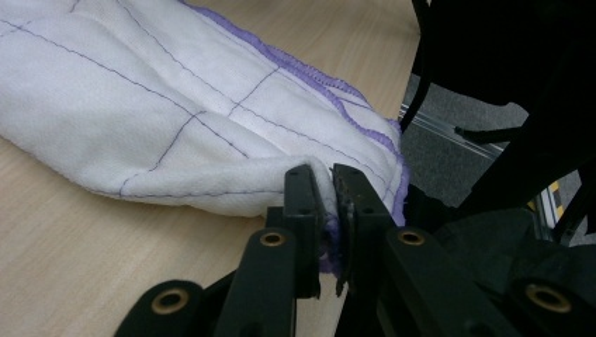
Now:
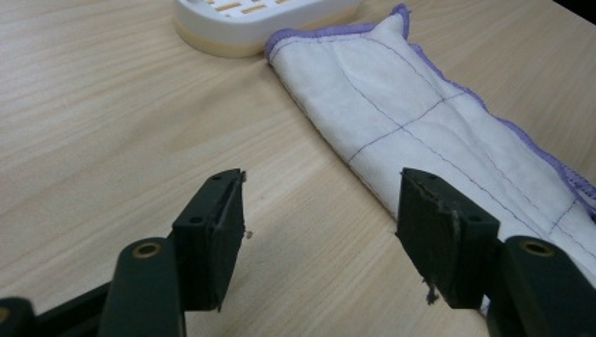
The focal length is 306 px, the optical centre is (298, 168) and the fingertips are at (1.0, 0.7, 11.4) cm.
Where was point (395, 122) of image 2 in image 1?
[11, 24]
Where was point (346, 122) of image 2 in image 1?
out of view
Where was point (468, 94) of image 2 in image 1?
out of view
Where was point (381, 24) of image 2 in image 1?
out of view
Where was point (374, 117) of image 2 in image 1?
out of view
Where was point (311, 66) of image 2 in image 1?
out of view
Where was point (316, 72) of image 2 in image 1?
out of view
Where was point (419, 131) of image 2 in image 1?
[44, 27]
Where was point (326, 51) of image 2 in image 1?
out of view
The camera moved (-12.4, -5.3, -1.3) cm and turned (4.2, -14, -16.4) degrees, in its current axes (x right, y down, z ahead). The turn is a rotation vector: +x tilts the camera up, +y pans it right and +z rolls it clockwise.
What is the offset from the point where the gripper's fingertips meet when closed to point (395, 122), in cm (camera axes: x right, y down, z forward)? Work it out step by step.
Match in image 1: (11, 24)
Lens distortion: small
Without the rotation = (11, 24) rotated by (-4.2, 14, 16.4) degrees = (170, 18)
Parallax in x = 170 - 395 = -225 px
Pixels from centre = 170 - 298 = -128 px
Depth = (focal length * move right - pixels from centre * move ahead) / parallax = (306 * (-12.4) - (-128) * (-1.3)) / (-225) = (-3794.4 - 166.4) / (-225) = -3960.8 / (-225) = 17.6 cm
Right of the camera = (x - centre x) * depth / focal length = (395 - 298) * 17.6 / 306 = 5.6 cm
Down from the camera = (y - centre y) * depth / focal length = (122 - 168) * 17.6 / 306 = -2.6 cm
Offset = (right, down, depth) - fingertips = (5.6, -2.6, 17.6) - (1.0, 0.7, 11.4) = (4.6, -3.3, 6.2) cm
If I closed now, would that point be between the fingertips? no
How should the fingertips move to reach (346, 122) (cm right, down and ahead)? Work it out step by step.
Match in image 1: out of view, so can't triangulate
Depth ~ 17.3 cm
Right of the camera = (x - centre x) * depth / focal length = (346 - 298) * 17.3 / 306 = 2.7 cm
Down from the camera = (y - centre y) * depth / focal length = (122 - 168) * 17.3 / 306 = -2.6 cm
Offset = (right, down, depth) - fingertips = (2.7, -2.6, 17.3) - (1.0, 0.7, 11.4) = (1.7, -3.3, 5.9) cm
If I closed now, would that point be between the fingertips? no
